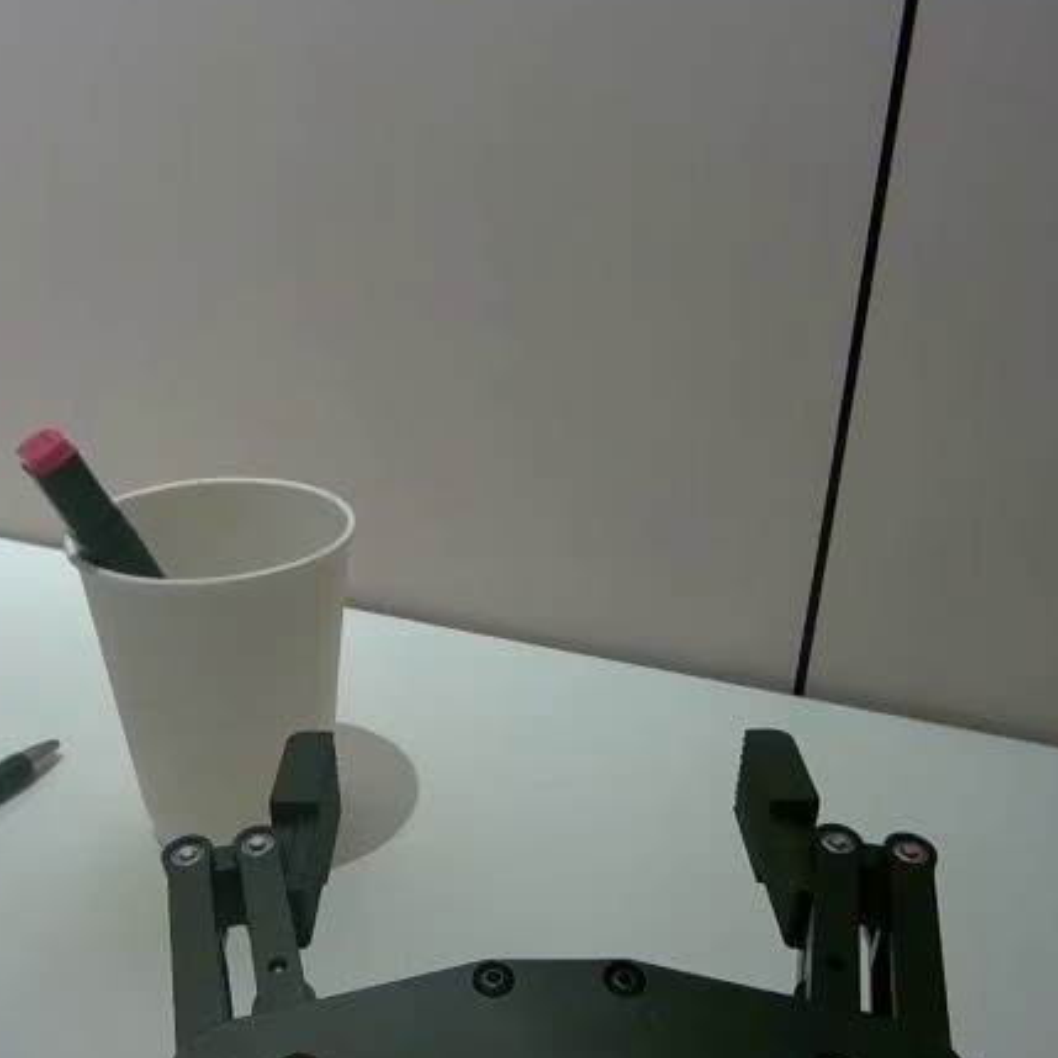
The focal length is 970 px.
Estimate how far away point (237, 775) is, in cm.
30.5
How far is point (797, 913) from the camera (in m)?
0.147
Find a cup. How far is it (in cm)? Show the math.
Pixel: (218, 649)
Endpoints: (111, 687), (342, 617)
Span in pixels = √((342 - 111)² + (687 - 617)²) = 241 px
Physical span ≈ 7.3 cm
Depth = focal length · physical span / span in pixels = 970 · 7.3 / 241 = 29.4 cm
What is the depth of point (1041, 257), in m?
0.343
